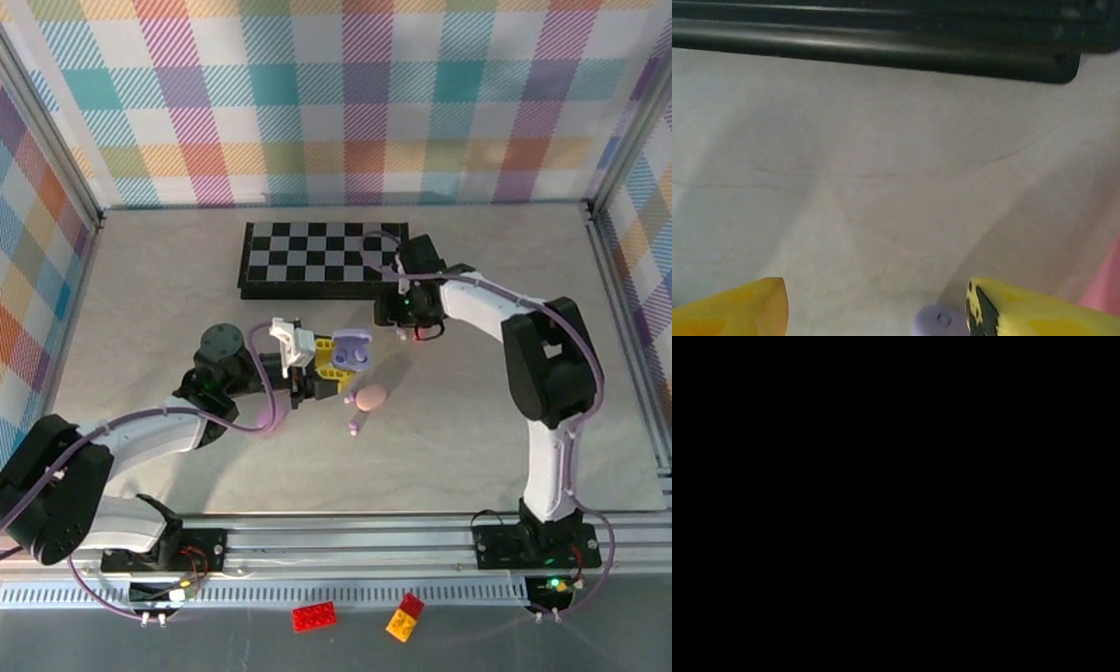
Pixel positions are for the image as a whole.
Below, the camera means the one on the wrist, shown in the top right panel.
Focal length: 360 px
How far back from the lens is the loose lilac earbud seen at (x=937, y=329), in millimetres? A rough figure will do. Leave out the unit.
108
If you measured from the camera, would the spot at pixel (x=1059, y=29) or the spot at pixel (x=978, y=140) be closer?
spot at pixel (x=1059, y=29)
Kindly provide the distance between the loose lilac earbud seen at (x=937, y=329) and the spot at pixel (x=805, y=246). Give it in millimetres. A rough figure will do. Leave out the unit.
53
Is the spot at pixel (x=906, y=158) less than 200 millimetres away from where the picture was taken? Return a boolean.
true
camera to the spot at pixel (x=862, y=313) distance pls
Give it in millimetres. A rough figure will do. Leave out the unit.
126
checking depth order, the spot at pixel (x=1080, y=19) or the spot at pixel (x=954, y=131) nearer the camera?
spot at pixel (x=1080, y=19)
